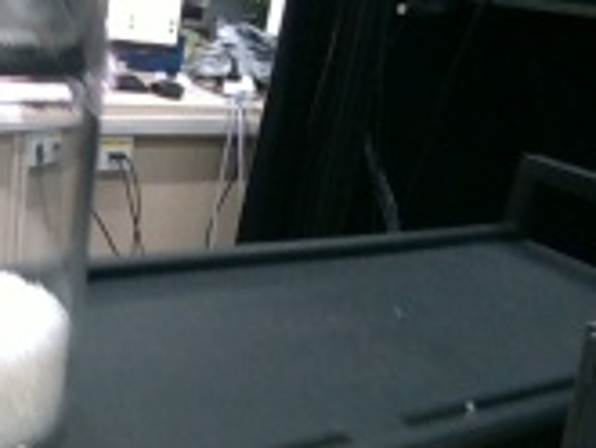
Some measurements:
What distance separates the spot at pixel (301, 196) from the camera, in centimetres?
~157 centimetres

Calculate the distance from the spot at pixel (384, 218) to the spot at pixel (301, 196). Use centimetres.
~16 centimetres

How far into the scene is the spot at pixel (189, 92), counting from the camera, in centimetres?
~190 centimetres

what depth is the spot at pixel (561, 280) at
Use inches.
~15 inches

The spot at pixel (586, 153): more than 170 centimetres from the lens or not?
nope

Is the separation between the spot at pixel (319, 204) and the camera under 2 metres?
yep

